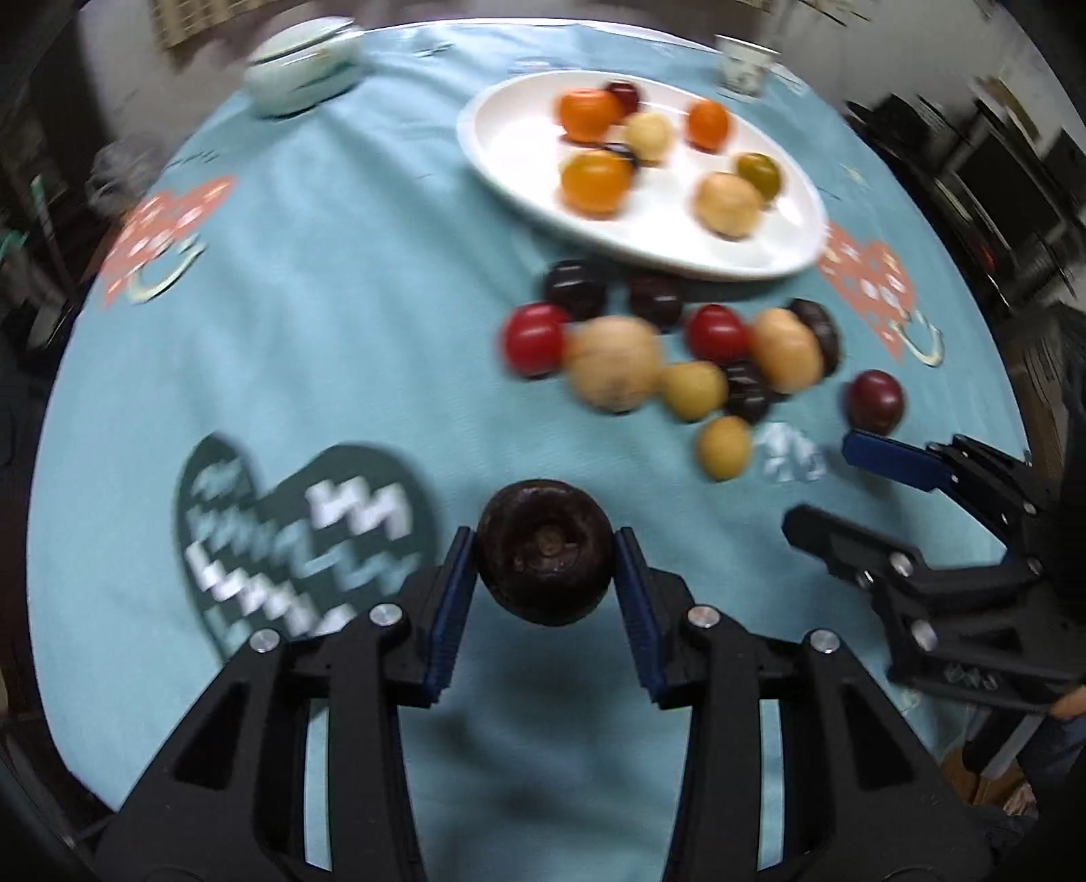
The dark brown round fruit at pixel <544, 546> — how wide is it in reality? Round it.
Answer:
~4 cm
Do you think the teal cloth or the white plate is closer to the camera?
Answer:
the teal cloth
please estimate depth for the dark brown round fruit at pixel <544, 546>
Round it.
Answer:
~11 cm
